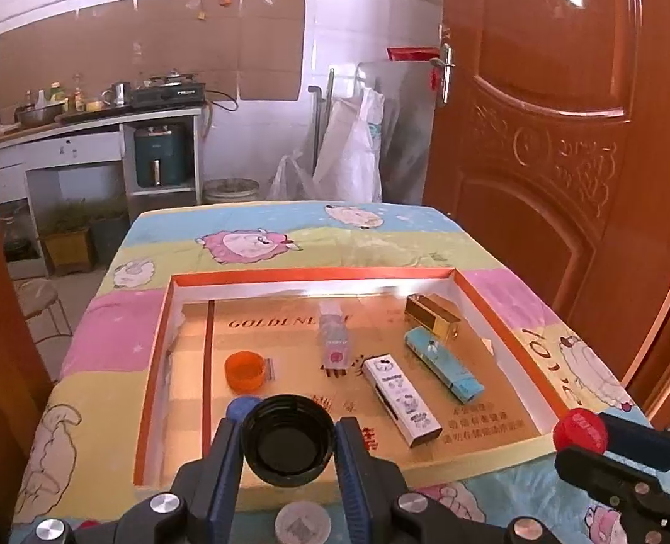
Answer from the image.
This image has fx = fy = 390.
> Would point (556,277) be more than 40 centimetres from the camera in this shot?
Yes
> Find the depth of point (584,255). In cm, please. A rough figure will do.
63 centimetres
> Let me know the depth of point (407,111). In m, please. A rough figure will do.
1.67 metres
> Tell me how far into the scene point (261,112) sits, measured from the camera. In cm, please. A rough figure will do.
197 centimetres
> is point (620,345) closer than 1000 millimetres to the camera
Yes
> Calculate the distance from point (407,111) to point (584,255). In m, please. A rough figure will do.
1.25 metres
